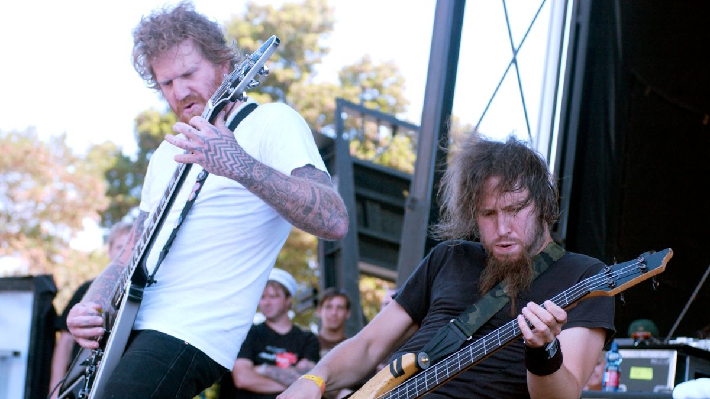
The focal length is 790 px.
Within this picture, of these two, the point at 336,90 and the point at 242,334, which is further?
the point at 336,90

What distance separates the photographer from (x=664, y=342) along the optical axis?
370 centimetres

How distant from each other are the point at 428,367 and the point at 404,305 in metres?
0.43

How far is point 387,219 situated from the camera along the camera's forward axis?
287 inches

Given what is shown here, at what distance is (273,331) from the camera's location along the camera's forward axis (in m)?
5.62

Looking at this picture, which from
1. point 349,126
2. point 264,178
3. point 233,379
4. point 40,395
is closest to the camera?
point 264,178

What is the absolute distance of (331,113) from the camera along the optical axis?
2052 centimetres

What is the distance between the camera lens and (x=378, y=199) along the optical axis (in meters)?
7.12

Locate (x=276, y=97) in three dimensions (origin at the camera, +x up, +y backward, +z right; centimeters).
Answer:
(266, -2056, -204)

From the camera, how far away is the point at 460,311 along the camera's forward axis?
9.03 feet

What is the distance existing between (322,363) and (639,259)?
1.14 m

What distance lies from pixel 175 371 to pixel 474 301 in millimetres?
1052

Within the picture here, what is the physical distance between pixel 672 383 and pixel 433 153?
1.71 meters

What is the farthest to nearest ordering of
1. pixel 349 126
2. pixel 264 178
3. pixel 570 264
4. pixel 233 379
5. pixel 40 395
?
pixel 349 126 > pixel 233 379 > pixel 40 395 > pixel 570 264 > pixel 264 178

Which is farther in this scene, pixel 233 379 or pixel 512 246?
pixel 233 379

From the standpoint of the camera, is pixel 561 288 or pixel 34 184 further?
pixel 34 184

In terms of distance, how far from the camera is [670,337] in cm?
497

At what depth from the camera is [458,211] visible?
294cm

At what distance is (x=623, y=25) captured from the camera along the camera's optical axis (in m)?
5.04

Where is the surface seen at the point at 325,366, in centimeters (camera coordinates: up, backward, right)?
(-59, -279, -11)

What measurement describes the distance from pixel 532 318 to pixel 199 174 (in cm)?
111

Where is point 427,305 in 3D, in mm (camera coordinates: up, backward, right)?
(-400, -2967, 272)

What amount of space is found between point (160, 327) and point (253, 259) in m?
0.36
